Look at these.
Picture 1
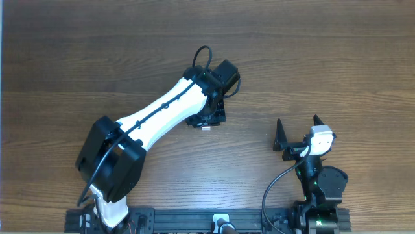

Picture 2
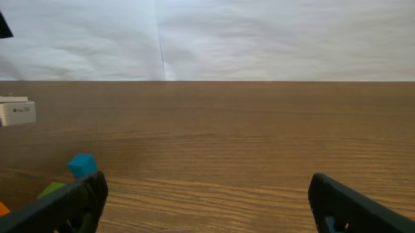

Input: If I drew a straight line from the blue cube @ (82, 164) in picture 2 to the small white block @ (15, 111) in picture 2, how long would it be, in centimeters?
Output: 13.5
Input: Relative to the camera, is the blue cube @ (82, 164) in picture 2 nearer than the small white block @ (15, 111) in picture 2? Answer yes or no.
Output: No
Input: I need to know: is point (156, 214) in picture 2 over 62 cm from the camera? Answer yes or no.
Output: No
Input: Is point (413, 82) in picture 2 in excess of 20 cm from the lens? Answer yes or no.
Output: Yes
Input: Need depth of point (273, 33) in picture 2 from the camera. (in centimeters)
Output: 54.3
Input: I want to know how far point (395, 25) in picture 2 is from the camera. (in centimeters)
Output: 49.3
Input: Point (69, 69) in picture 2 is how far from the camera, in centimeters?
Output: 69.2
